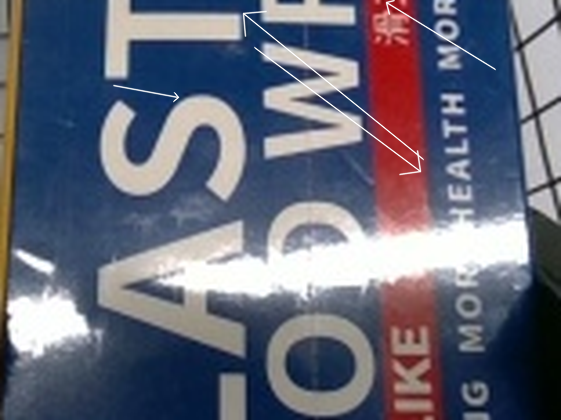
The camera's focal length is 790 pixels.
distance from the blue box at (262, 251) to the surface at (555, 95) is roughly 17.7 cm
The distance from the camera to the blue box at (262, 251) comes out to 7.1 cm.
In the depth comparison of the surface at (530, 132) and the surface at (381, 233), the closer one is the surface at (381, 233).
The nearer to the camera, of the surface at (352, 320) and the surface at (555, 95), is the surface at (352, 320).
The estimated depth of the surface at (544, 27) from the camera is 22.0 cm.
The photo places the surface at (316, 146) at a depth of 7.4 cm.
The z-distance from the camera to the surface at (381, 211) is 7.3 cm.
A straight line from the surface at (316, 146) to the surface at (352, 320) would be 1.6 cm long.
